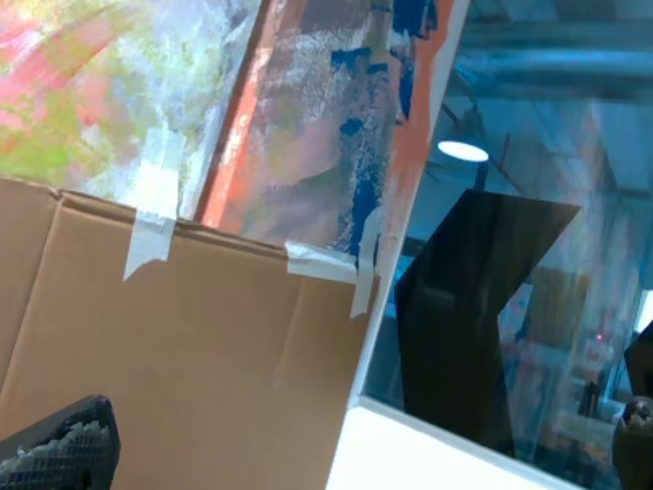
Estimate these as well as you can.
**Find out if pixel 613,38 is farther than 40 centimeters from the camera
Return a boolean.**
True

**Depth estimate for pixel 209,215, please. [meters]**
0.647 meters

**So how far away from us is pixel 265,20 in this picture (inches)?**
25.9 inches

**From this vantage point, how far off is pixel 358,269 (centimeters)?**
90.6 centimeters

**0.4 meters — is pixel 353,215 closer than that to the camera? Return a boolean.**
False

